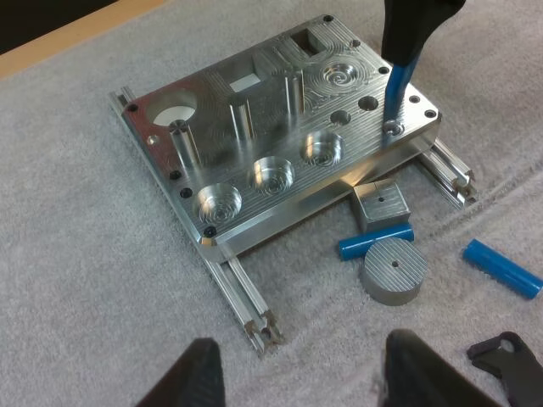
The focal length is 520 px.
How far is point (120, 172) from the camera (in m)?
0.527
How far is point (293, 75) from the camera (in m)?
0.443
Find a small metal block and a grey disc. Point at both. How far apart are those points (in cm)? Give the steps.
Small metal block: at (379, 207), depth ≈ 45.0 cm
Grey disc: at (394, 270), depth ≈ 41.7 cm
Offset across the image ≈ 5.2 cm
Depth offset = 45.0 − 41.7 = 3.3 cm
Straight-line distance = √(offset across the image² + depth offset²) = √(5.2² + 3.3²) = 6.2 cm
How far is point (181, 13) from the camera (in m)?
0.658
